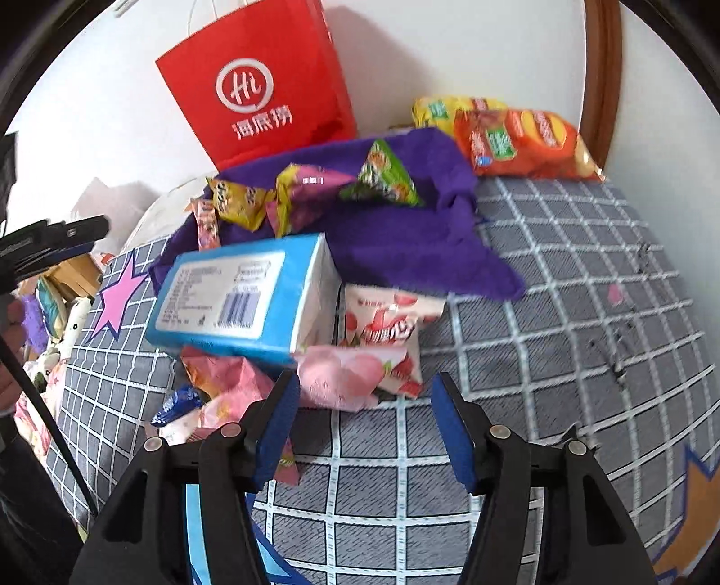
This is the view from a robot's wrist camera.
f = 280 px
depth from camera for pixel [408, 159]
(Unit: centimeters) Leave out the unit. 29.7
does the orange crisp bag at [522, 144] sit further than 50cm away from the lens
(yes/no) No.
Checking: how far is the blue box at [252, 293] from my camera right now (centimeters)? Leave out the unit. 16.6
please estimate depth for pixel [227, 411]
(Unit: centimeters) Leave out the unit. 12.9
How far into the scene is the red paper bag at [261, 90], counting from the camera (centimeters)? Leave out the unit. 25.9
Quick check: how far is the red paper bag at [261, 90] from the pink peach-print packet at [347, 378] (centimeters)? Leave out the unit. 36.0
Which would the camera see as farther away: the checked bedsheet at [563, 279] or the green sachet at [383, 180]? green sachet
